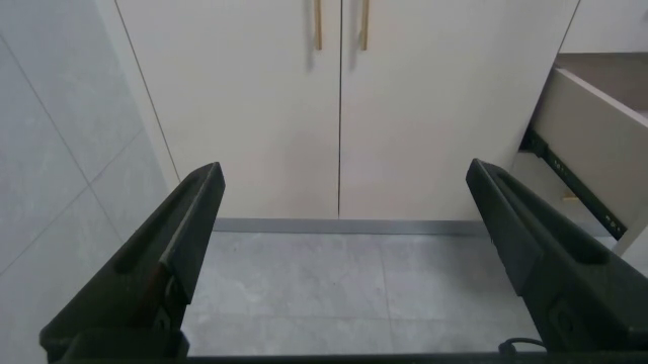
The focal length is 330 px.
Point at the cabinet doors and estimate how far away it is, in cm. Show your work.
Location: (406, 101)
Opposite edges: (341, 109), (532, 109)
Apparent size = 532 - 341 = 191 px
Physical size ≈ 40.2 cm
Distance from the camera = focal length · physical size / apparent size = 330 · 40.2 / 191 = 69.5 cm
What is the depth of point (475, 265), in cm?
92.6
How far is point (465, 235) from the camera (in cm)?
100.8
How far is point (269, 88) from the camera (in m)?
0.687
